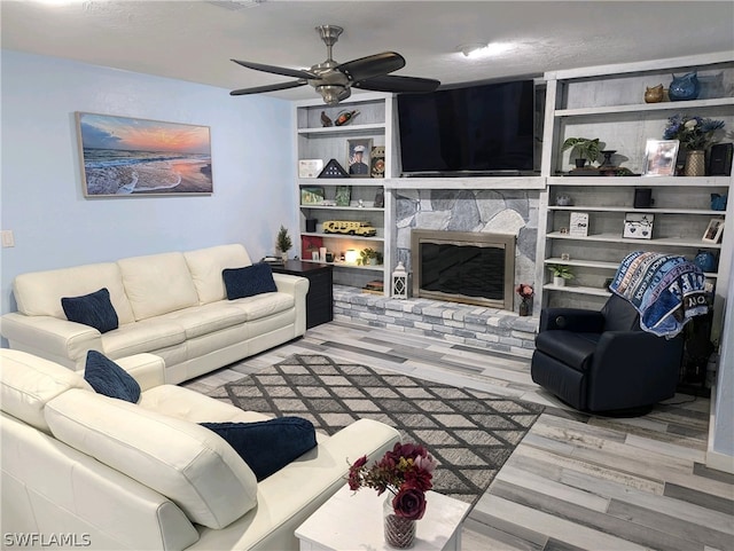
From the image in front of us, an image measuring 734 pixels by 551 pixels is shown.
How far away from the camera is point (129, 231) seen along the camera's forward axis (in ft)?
14.7

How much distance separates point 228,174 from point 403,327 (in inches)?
98.2

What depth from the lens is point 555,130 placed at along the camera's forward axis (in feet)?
14.7

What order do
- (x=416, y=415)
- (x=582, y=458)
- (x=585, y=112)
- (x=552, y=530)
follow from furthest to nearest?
(x=585, y=112), (x=416, y=415), (x=582, y=458), (x=552, y=530)

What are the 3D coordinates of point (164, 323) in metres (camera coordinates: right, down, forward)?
(-1.60, 0.38, 3.92)

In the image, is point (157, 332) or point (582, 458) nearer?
point (582, 458)

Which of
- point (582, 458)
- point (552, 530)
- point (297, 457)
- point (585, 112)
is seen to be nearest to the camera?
point (297, 457)

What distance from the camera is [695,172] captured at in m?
3.81

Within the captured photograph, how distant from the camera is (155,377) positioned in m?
2.89

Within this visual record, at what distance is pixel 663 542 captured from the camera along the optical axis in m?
2.25

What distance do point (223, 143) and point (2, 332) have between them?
8.73ft

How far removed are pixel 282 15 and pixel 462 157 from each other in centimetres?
262

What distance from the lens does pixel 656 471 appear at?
2.80 meters

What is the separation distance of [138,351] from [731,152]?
4.62 m

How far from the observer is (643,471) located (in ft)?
9.20

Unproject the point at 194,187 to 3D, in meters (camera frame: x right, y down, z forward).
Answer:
(-1.73, -0.88, 4.95)

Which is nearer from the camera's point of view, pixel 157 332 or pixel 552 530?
pixel 552 530

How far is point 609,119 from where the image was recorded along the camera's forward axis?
14.3 feet

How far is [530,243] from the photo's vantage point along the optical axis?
4898 millimetres

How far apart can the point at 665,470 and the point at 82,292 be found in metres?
4.20

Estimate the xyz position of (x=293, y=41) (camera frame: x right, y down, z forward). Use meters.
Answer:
(-0.50, -1.58, 3.33)

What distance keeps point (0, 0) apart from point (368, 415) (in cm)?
320

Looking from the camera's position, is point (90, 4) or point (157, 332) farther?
point (157, 332)
